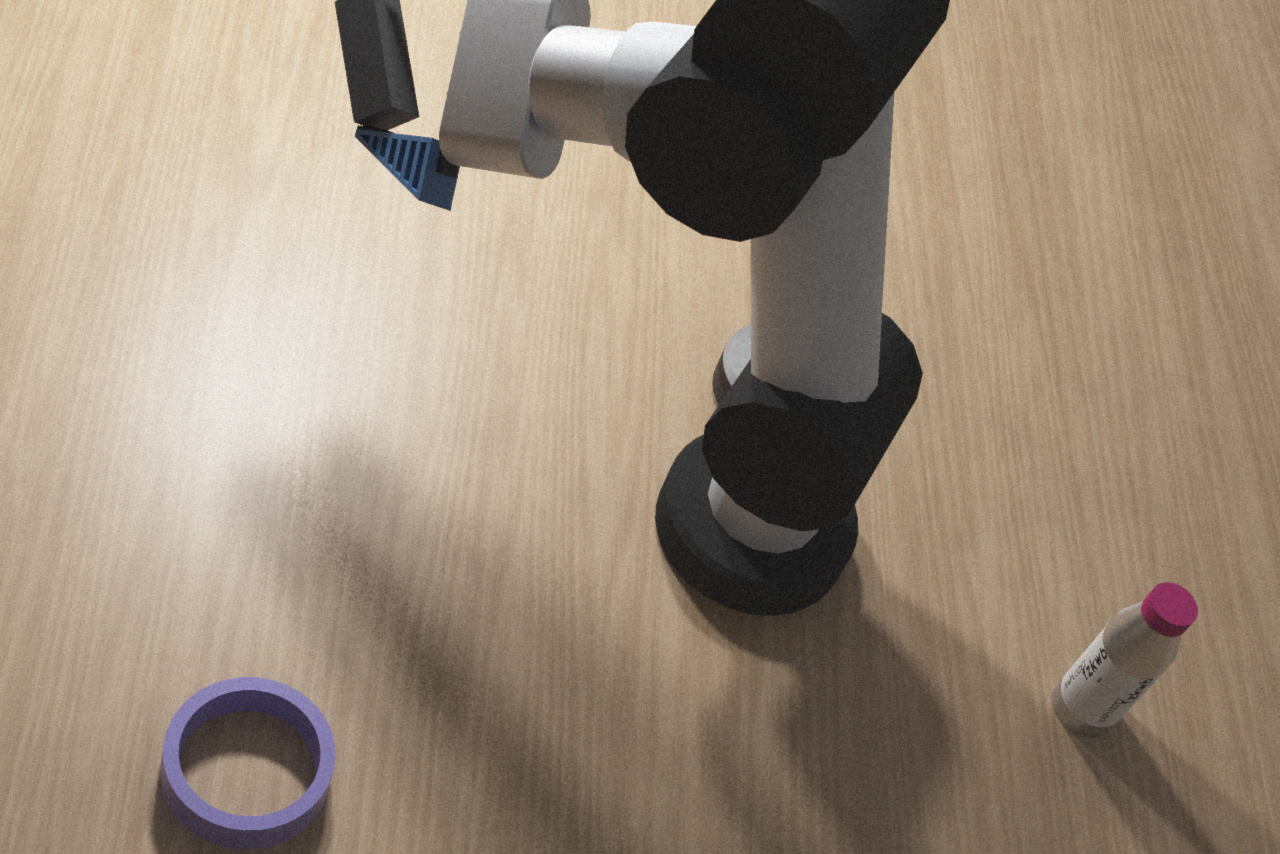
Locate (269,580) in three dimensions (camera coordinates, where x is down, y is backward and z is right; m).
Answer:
(0.091, -1.147, -0.219)

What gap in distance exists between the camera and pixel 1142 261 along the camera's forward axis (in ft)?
4.965

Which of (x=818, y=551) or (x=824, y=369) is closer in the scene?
(x=824, y=369)

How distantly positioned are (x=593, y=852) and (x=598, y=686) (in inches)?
4.23

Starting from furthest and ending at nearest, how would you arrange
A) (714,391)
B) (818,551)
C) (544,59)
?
(714,391) > (818,551) > (544,59)

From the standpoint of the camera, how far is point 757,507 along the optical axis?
1.153 metres

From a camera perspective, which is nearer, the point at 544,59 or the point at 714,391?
the point at 544,59

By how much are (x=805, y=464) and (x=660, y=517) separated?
0.149 meters

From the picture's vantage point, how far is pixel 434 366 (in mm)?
1275

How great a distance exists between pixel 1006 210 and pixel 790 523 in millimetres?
469

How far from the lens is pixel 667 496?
1218 millimetres

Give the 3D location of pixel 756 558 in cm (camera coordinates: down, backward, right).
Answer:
(8.2, -120.3, 7.2)

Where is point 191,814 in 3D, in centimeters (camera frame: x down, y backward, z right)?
(20.5, -102.8, -23.8)

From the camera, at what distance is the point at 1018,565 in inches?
51.10

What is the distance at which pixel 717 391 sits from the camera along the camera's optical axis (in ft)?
4.293

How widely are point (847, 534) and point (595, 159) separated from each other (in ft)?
1.212

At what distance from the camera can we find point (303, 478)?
3.925ft

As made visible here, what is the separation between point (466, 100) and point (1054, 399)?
0.537 meters

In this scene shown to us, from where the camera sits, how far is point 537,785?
111.1cm

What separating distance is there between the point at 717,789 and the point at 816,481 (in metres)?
0.192

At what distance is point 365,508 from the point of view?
1.195 metres

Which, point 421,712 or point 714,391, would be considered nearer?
point 421,712

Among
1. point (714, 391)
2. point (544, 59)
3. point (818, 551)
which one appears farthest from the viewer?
point (714, 391)
